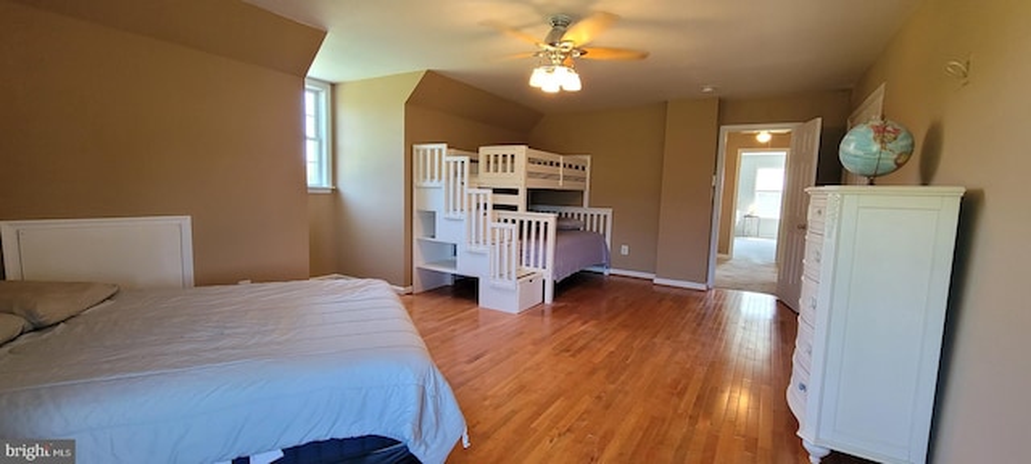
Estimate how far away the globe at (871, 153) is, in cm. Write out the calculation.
Edges: (838, 149), (914, 149)
True span ≈ 32.0 cm
Span in pixels = 914 - 838 = 76 px
Focal length ≈ 430 px
Distance = focal length × true span / span in pixels = 430 × 32.0 / 76 = 181.1 cm
